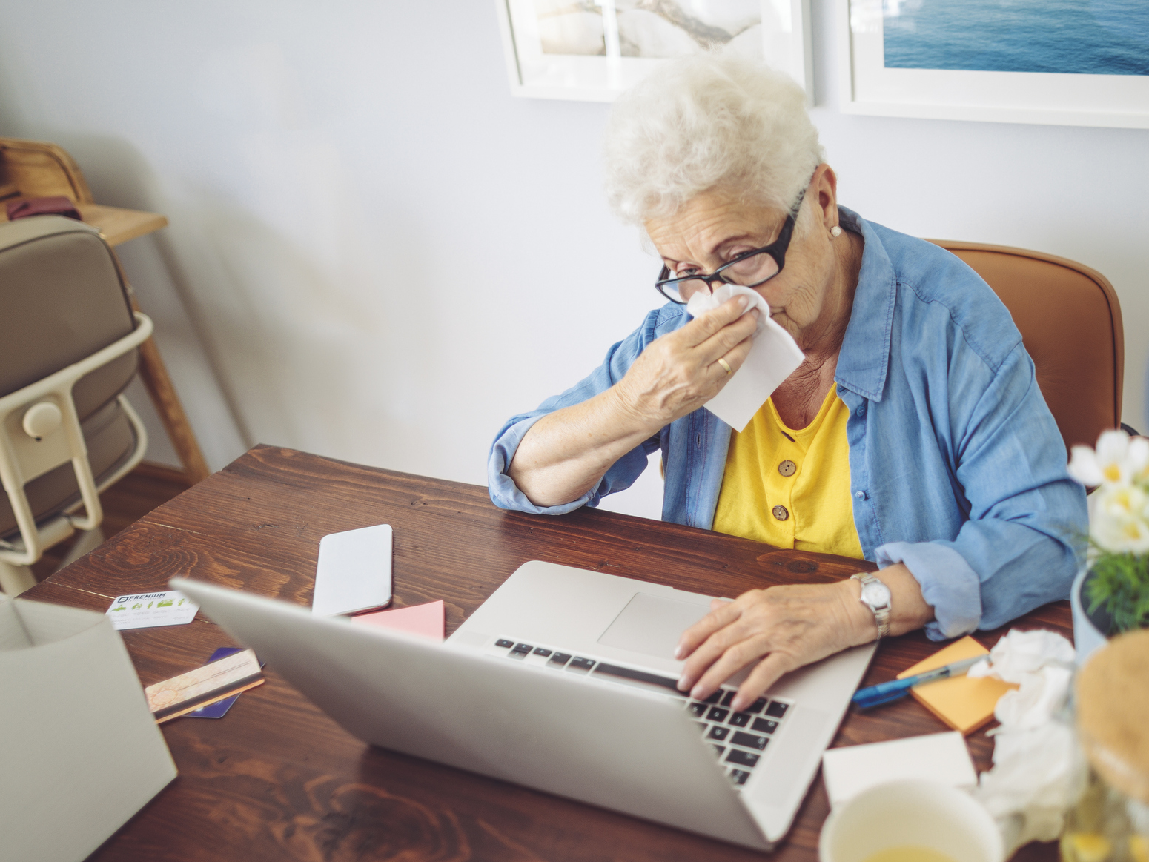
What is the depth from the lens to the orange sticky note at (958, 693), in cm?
91.2
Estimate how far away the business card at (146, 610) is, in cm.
120.8
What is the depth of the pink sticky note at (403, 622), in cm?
112.4
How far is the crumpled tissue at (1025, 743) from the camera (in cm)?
82.0
